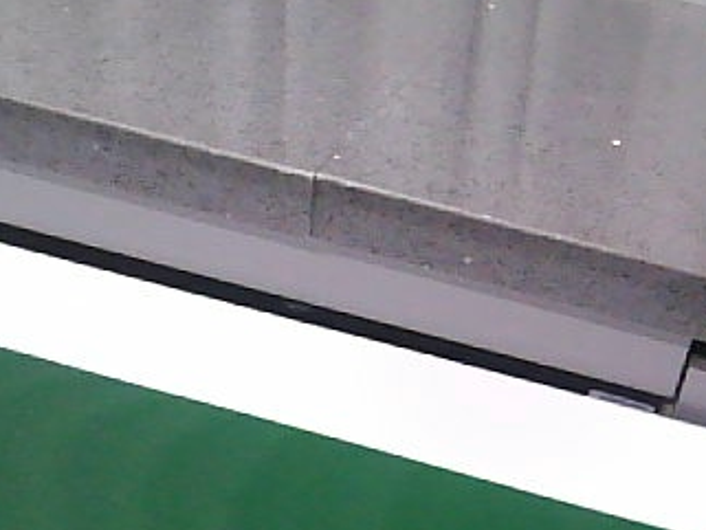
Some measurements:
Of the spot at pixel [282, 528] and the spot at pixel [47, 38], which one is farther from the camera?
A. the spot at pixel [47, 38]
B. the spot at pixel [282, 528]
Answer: A
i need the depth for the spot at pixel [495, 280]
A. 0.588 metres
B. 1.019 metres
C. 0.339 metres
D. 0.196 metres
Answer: A
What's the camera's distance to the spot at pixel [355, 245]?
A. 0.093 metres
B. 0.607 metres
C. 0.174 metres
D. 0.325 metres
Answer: B
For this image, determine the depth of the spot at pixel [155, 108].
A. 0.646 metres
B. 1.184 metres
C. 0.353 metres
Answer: A
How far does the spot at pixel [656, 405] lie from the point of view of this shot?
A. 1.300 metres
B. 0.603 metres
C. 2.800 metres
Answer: B
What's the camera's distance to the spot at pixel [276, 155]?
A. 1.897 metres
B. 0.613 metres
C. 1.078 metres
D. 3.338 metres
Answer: B
